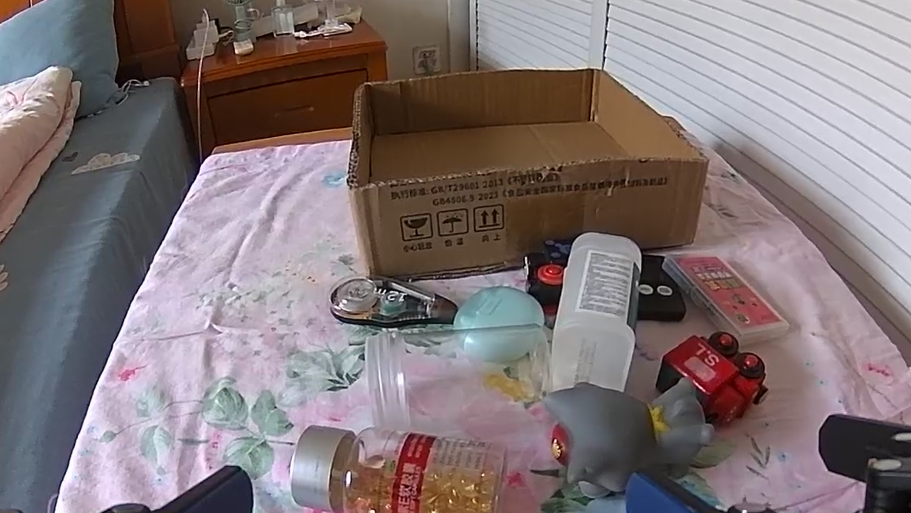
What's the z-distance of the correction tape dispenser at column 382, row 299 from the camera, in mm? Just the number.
375
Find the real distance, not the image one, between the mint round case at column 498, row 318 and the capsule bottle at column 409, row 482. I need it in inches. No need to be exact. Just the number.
5
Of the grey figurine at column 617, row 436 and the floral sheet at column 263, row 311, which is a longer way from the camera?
floral sheet
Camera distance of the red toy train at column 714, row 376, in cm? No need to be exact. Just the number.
29
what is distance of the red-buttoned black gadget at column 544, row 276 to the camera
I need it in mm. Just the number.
358
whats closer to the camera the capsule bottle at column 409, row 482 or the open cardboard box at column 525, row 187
capsule bottle
